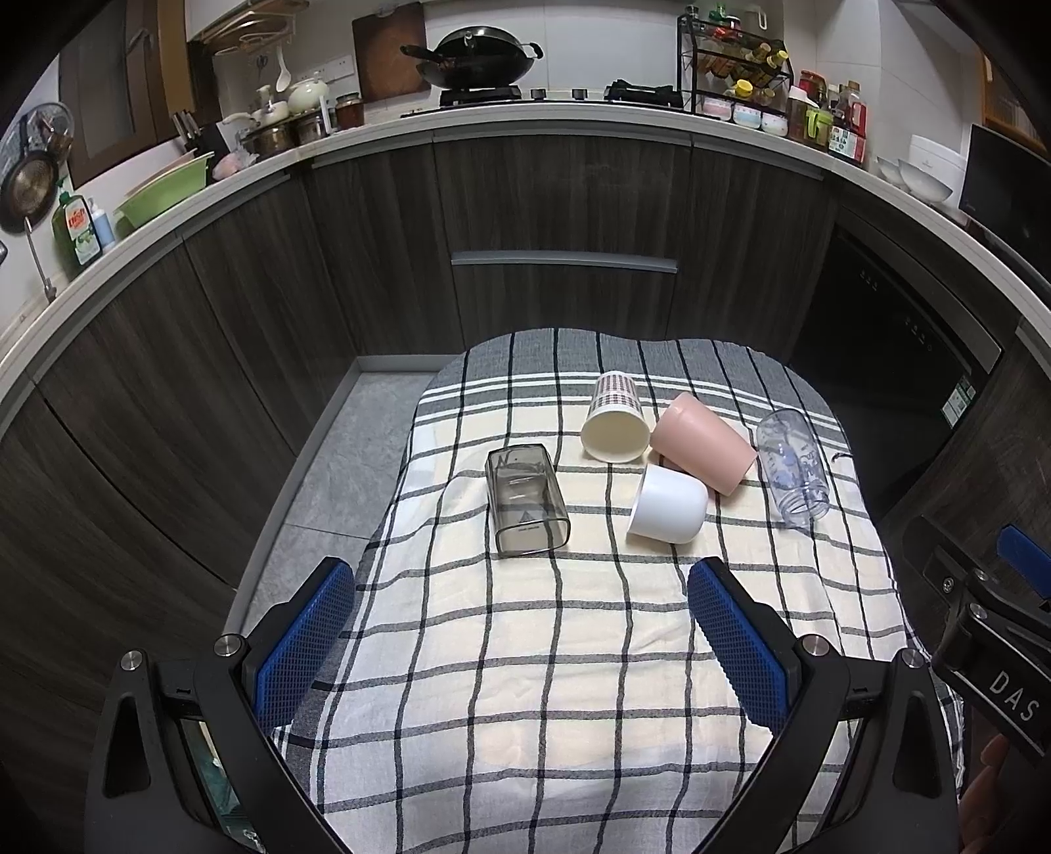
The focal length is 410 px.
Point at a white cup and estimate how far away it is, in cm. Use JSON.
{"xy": [669, 508], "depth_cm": 33.4}
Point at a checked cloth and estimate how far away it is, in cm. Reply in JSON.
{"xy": [545, 701], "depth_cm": 28.2}
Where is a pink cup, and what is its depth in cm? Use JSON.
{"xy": [691, 434], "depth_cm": 38.7}
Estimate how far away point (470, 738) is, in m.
0.261
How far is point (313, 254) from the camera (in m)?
0.929
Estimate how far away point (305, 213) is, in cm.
84.7
